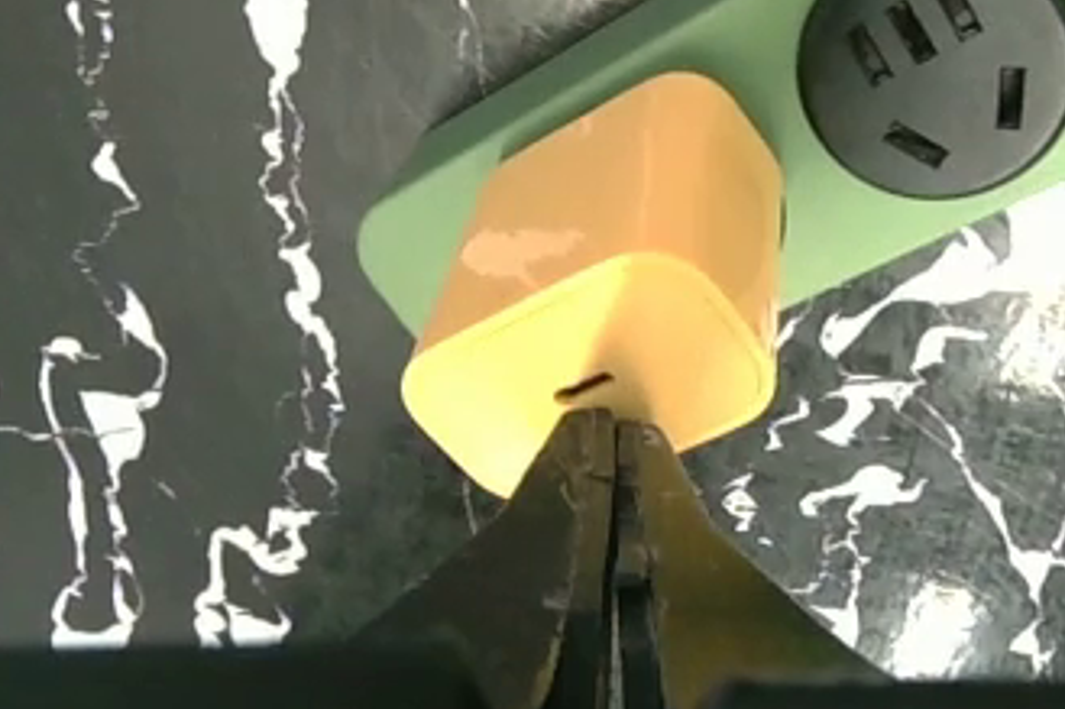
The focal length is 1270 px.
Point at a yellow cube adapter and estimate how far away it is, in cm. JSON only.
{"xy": [613, 280], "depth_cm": 13.6}
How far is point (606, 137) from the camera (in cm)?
16.1
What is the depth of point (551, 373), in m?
0.143
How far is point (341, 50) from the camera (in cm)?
21.3
